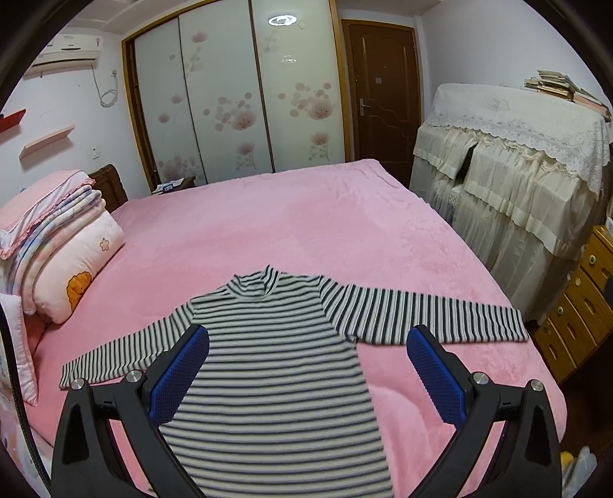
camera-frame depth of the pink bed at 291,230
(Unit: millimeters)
roughly 835 mm
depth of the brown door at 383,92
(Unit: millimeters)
roughly 2098 mm
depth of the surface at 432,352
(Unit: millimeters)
roughly 83 mm
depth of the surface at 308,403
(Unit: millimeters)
roughly 354 mm
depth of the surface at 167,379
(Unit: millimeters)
roughly 68 mm
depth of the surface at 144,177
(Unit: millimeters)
roughly 1932 mm
